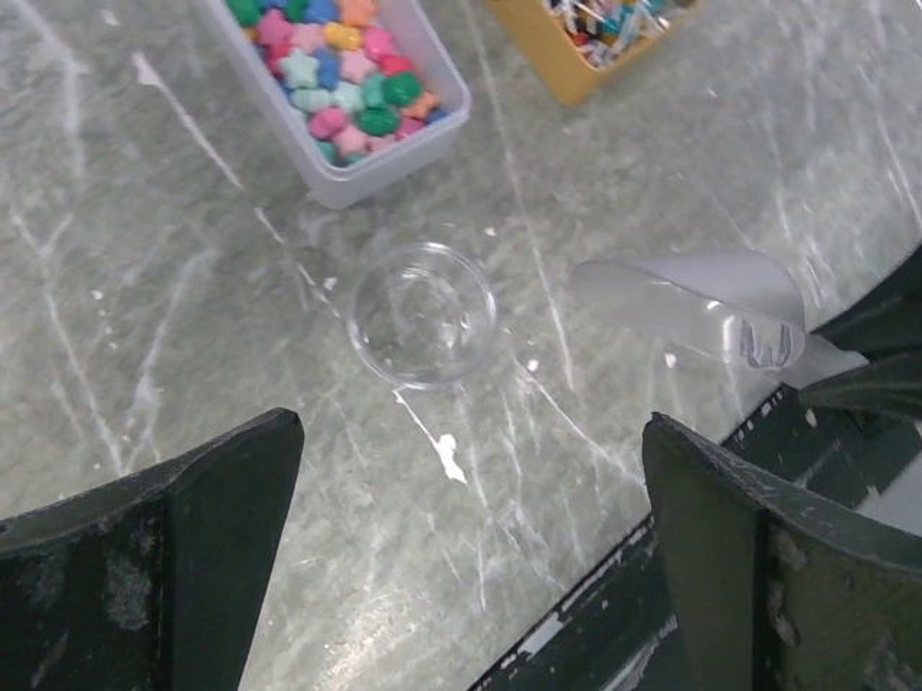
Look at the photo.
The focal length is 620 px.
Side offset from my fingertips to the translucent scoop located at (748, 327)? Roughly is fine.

12 centimetres right

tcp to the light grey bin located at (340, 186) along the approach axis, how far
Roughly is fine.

roughly 21 centimetres

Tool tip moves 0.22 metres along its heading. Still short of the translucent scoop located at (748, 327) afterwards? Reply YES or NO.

NO

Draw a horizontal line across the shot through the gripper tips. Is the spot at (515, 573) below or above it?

below

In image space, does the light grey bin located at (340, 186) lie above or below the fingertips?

above

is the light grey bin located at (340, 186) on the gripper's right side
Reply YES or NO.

NO

